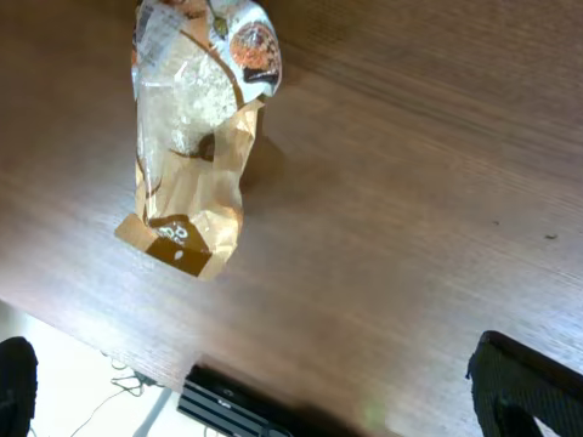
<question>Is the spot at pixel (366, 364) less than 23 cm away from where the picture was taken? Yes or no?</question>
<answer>no</answer>
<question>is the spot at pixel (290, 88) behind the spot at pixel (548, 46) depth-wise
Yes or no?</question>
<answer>yes</answer>
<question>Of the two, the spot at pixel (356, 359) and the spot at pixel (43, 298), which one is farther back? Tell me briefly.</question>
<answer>The spot at pixel (43, 298), I'd say.</answer>
